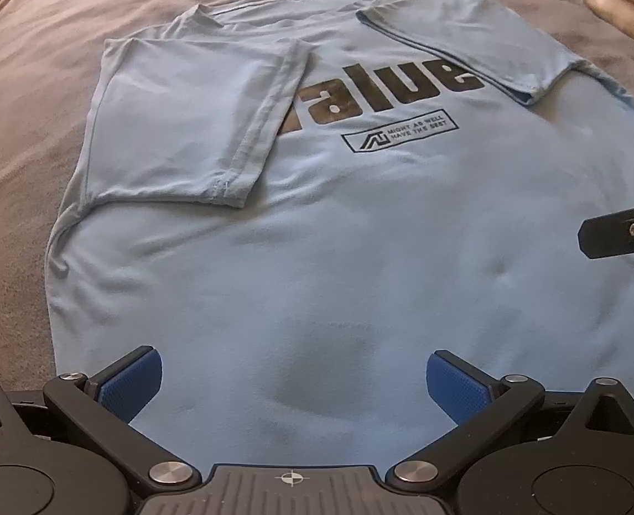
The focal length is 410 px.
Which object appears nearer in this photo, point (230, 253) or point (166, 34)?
point (230, 253)

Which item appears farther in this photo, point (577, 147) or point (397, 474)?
point (577, 147)

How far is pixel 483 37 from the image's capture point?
32.7 centimetres

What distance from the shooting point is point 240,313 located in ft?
0.65

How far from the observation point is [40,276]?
0.21 m

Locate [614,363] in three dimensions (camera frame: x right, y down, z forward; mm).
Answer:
(163, 57, 179)

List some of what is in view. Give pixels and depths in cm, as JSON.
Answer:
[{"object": "light blue T-shirt", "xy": [348, 245], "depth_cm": 21.7}]

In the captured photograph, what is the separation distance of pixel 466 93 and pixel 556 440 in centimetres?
27.4

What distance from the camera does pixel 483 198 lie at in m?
0.23

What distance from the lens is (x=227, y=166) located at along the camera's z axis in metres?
0.24

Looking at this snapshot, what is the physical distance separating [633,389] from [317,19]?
0.39 meters

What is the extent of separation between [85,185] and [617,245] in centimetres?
29.8

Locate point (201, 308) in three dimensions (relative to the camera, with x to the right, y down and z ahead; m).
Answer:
(-0.057, 0.025, 0.200)

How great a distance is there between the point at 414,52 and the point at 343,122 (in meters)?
0.11

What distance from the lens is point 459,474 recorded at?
0.06 meters

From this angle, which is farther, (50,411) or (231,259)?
(231,259)

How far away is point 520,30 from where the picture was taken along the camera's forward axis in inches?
13.34

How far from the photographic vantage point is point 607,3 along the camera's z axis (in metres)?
0.39
